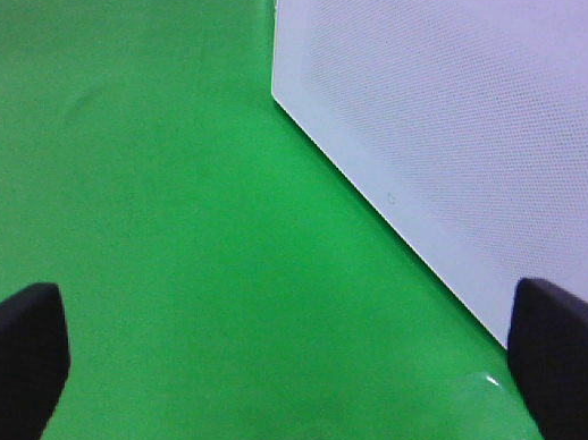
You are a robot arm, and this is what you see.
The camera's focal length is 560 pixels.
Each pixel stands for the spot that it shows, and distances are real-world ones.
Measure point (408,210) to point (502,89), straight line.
I'd say 14.6 centimeters.
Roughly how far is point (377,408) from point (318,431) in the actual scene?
They're about 4.1 centimeters apart.
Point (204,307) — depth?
41.5 centimeters from the camera.
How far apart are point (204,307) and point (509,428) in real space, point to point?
Roughly 21.7 centimeters in a straight line.
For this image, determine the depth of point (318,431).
The camera is 36.4 centimeters from point (318,431).
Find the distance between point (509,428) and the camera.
I'd say 36.9 centimeters.
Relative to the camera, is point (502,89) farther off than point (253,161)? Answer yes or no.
No.
